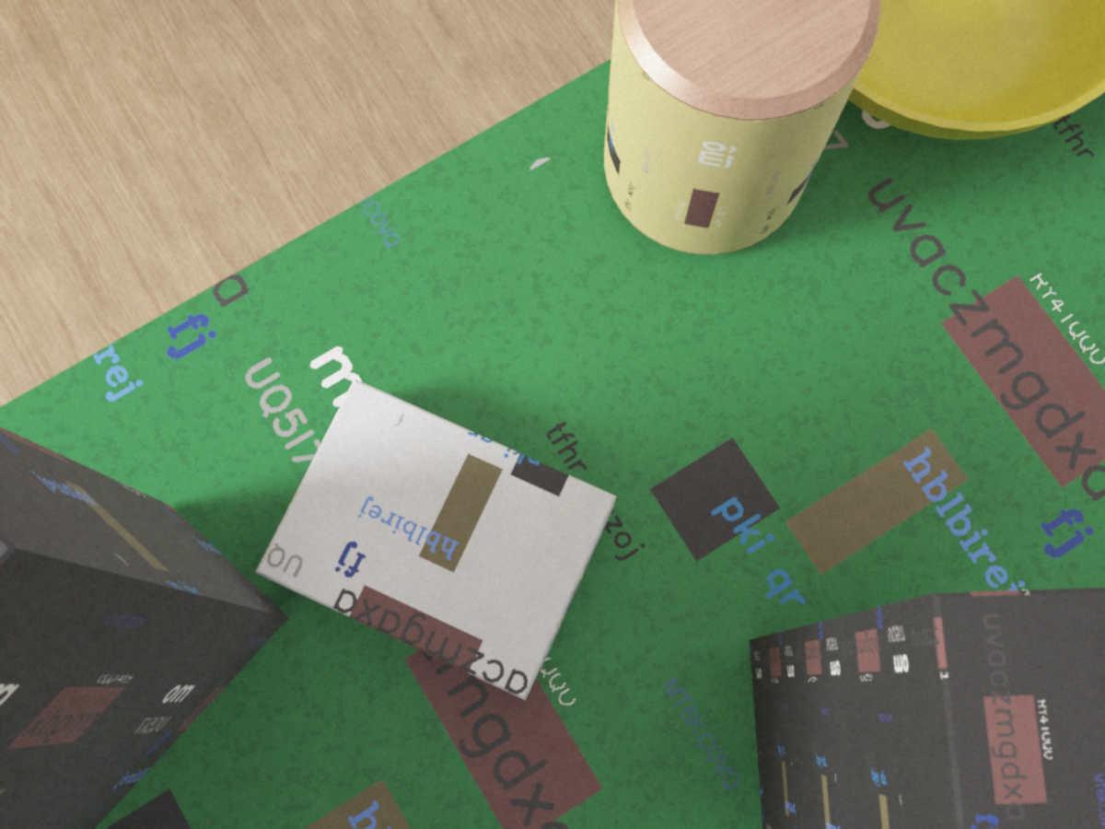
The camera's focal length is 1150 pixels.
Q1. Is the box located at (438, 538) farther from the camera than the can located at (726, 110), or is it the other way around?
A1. The box

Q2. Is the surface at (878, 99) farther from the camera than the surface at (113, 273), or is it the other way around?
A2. The surface at (113, 273)

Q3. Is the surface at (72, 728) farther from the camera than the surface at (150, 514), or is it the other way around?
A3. The surface at (150, 514)

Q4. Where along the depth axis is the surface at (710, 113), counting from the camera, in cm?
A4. Approximately 32 cm

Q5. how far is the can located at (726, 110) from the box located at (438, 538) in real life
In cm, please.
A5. Approximately 16 cm

